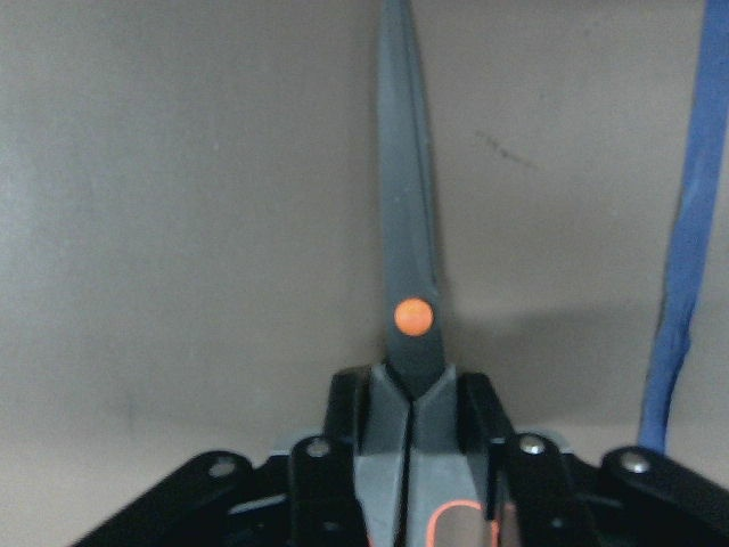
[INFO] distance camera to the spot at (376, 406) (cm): 14.3
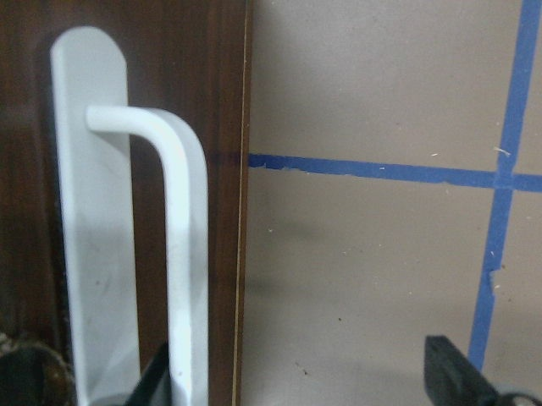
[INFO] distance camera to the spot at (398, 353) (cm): 26.2
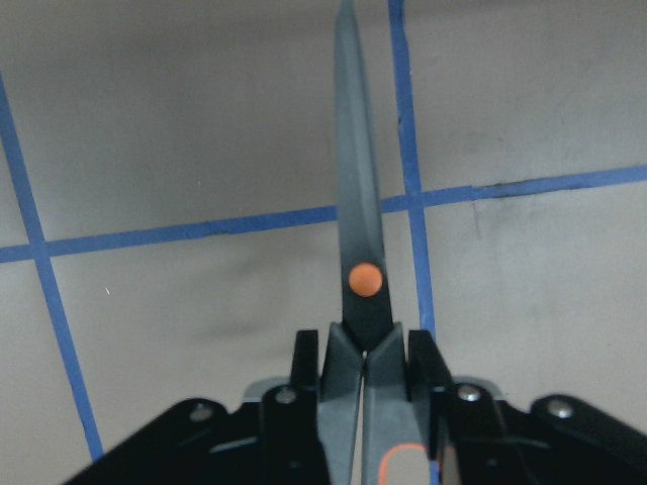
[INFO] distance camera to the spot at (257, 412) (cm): 10.6
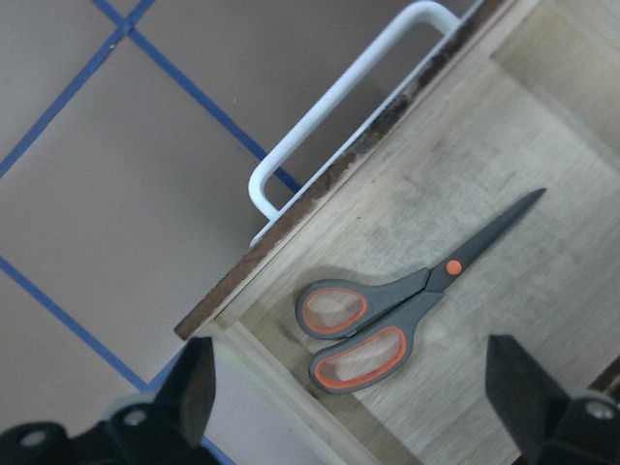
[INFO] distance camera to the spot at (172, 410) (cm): 10.8
